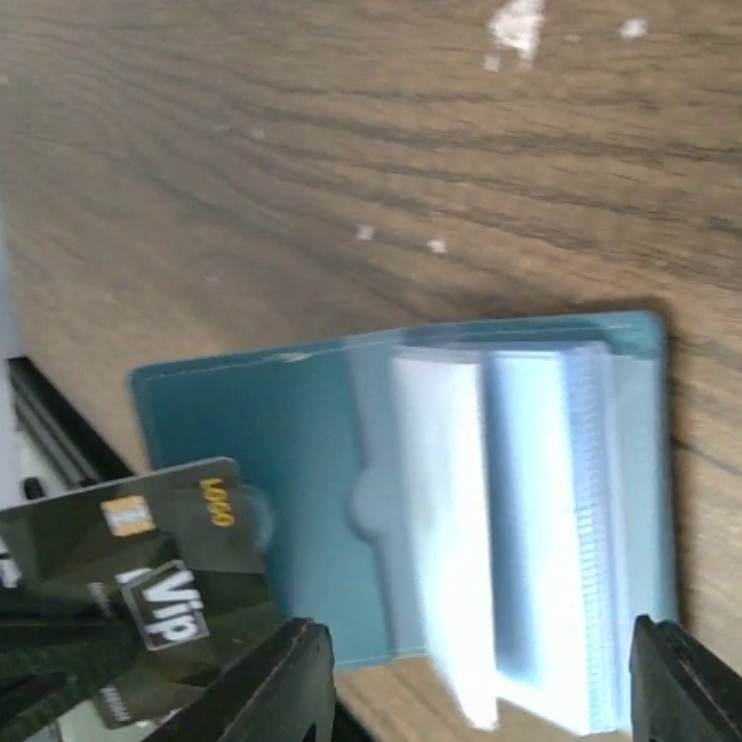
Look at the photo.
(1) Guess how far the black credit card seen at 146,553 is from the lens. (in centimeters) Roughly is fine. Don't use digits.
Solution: seventeen centimetres
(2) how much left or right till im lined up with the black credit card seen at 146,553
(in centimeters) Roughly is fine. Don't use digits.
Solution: nine centimetres to the left
